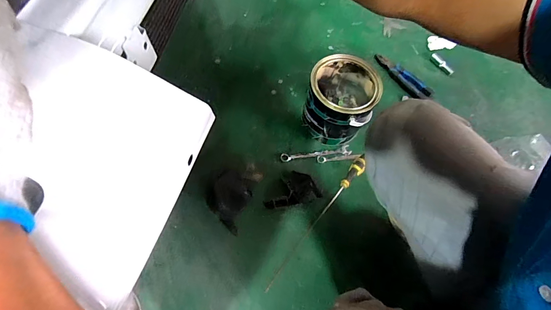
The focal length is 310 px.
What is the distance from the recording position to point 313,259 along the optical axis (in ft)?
2.182

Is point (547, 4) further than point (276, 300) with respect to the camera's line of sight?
No

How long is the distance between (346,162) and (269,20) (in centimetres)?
59.4

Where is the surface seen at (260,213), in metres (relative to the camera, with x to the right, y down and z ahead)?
(-0.032, 0.130, 0.692)

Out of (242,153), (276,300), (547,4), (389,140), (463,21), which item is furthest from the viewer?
(242,153)

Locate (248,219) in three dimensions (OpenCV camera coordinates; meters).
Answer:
(-0.060, 0.141, 0.686)

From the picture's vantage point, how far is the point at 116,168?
198mm

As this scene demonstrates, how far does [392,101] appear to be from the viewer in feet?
2.837

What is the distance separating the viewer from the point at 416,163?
375 mm

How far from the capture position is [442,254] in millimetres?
408

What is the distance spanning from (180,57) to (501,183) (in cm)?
75.2

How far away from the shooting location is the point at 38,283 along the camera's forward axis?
10.8 centimetres

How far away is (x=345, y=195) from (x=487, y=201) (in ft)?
1.273

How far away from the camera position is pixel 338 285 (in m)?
0.643

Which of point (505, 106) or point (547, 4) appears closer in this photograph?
point (547, 4)

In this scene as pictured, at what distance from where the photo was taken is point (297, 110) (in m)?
0.847

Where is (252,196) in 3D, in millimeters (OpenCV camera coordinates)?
(-52, 94, 699)

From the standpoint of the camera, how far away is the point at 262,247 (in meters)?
0.671

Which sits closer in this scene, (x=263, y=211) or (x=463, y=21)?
(x=463, y=21)

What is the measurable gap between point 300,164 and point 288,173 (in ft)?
0.138

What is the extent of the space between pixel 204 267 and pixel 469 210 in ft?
1.611

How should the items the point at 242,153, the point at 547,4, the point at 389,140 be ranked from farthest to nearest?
the point at 242,153, the point at 389,140, the point at 547,4

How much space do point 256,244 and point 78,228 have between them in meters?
0.525
